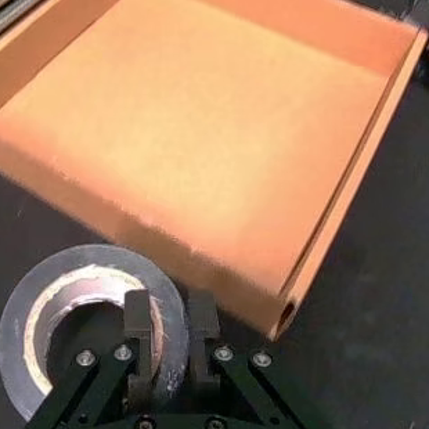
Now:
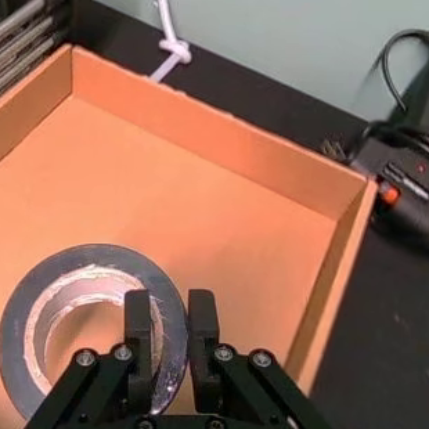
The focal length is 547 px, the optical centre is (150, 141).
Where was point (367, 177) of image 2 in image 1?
[417, 30]
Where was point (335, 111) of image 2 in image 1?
out of view
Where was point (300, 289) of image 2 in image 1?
[354, 128]
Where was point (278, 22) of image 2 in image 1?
out of view
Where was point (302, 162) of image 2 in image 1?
[357, 20]
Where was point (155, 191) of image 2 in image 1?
[224, 52]
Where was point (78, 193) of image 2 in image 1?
[156, 53]
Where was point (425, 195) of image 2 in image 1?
out of view
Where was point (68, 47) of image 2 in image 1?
out of view
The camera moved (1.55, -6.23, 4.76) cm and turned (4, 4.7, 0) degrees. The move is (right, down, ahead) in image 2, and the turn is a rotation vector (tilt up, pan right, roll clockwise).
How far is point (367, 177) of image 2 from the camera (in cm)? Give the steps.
In image 1: (417, 30)
Lens distortion: small
Without the rotation = (417, 30) rotated by (-4, -4.7, 0) degrees = (361, 72)
Parallax in y = 72 - 177 = -105 px
Pixels from centre = 72 - 141 = -69 px
Depth = (focal length * move down - pixels from centre * move ahead) / parallax = (547 * (-6.23) - (-69) * 4.76) / (-105) = (-3407.81 - (-328.44)) / (-105) = -3079.37 / (-105) = 29.3 cm
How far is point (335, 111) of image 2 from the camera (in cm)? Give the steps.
In image 1: out of view, so can't triangulate
Depth by eye ≈ 38.1 cm
